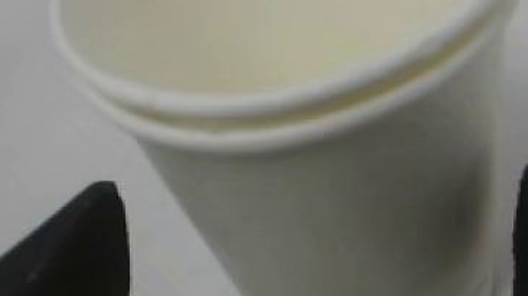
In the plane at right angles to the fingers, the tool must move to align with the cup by 0.5 cm left and 2.3 cm up.
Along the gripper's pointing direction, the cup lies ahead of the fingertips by 3.8 cm.
